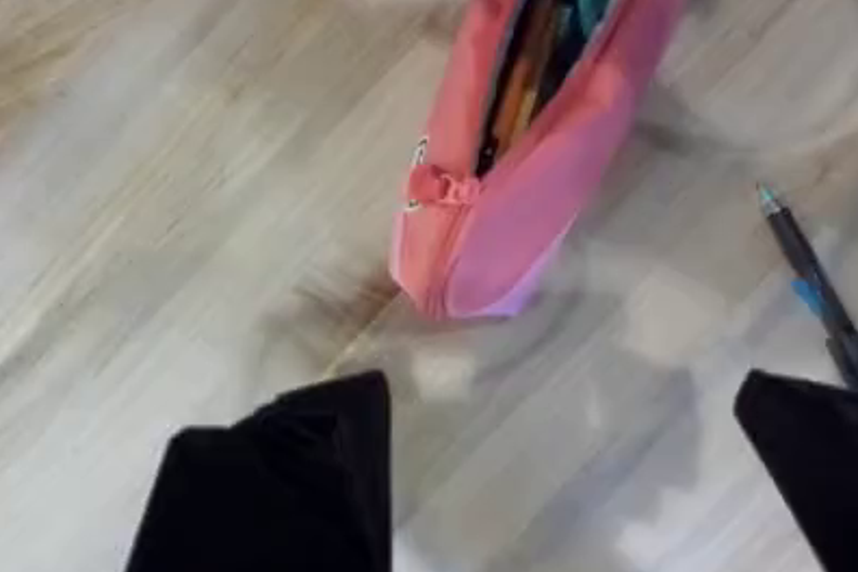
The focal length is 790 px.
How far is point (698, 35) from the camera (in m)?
0.43
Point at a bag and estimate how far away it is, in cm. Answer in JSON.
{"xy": [542, 135], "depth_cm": 34.7}
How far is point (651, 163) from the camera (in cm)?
43.2
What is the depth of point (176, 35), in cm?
45.3
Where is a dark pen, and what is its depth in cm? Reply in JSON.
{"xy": [815, 295], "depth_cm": 41.9}
